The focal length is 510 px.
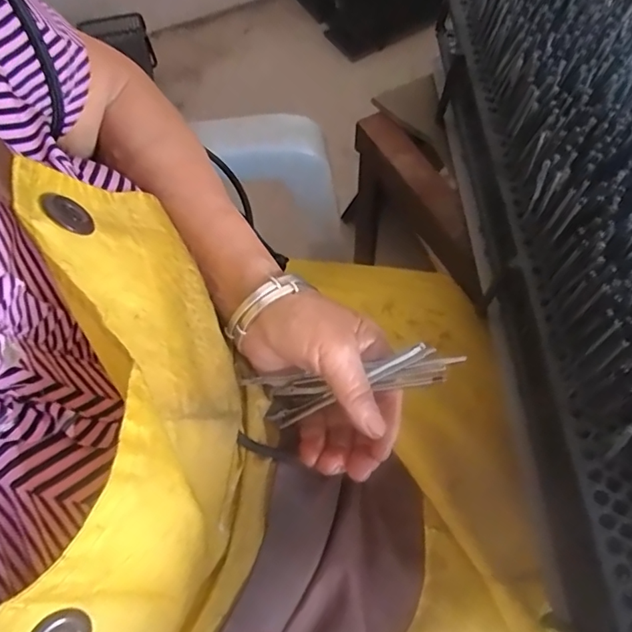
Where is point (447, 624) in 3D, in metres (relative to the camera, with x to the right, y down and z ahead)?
(0.085, 0.201, 0.331)

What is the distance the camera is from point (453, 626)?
1.087 feet

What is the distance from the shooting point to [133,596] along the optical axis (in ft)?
0.696

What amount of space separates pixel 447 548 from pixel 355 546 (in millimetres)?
71

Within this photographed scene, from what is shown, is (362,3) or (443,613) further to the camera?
(362,3)

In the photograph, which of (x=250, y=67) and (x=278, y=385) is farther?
(x=250, y=67)

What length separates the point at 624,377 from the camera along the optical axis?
284 mm

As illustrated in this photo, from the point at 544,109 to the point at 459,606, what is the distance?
346mm

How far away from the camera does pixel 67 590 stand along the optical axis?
0.187 metres

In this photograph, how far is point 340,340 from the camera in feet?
0.940

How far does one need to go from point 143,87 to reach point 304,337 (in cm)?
20.4

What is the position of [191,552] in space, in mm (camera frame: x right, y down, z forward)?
(-56, 106, 229)

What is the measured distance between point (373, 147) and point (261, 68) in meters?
0.995

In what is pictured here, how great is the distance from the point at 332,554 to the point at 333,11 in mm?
1214

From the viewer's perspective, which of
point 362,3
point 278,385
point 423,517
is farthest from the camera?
point 362,3

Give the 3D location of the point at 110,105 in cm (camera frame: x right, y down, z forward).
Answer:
(-13.1, -13.4, 32.5)

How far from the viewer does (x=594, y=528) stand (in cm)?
27.1

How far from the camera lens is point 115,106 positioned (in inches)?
12.80

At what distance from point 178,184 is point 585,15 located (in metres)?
0.339

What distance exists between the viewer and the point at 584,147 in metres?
0.341

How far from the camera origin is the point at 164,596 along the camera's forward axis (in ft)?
0.737

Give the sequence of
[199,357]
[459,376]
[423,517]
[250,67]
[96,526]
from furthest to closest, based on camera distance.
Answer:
[250,67] → [459,376] → [423,517] → [199,357] → [96,526]

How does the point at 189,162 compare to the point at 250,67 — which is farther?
the point at 250,67
